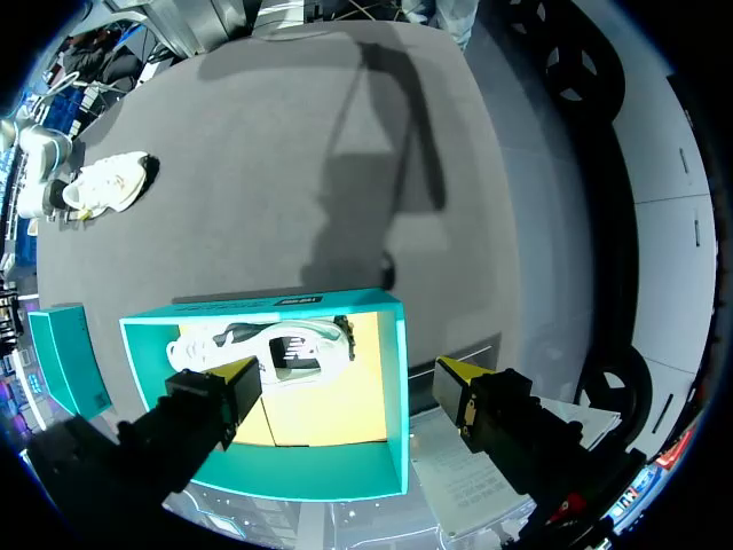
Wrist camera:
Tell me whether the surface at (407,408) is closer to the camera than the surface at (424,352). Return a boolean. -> True
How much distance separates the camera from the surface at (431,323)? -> 374 millimetres.
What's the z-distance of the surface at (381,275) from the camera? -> 365 millimetres.
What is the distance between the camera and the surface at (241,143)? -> 338 millimetres.
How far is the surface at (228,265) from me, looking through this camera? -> 347 millimetres.
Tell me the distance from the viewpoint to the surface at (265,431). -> 357 millimetres.
